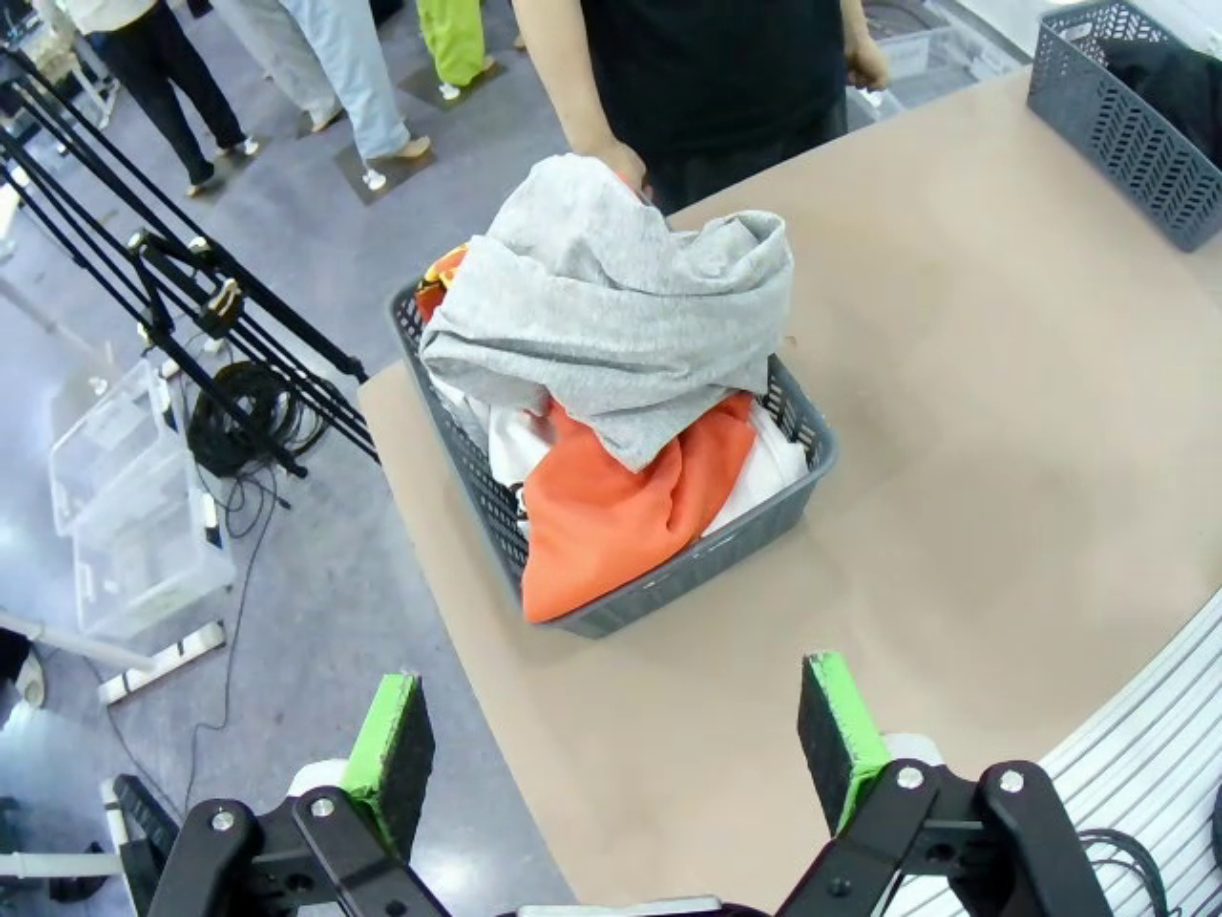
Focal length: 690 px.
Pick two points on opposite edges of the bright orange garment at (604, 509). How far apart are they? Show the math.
True size ≈ 12.2 cm
Endpoints: (527, 513), (722, 504)
Apparent size = √((722 - 527)² + (513 - 504)²) = 195 px
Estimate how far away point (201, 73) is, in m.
2.00
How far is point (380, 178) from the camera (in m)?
2.06
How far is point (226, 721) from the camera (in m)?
1.45
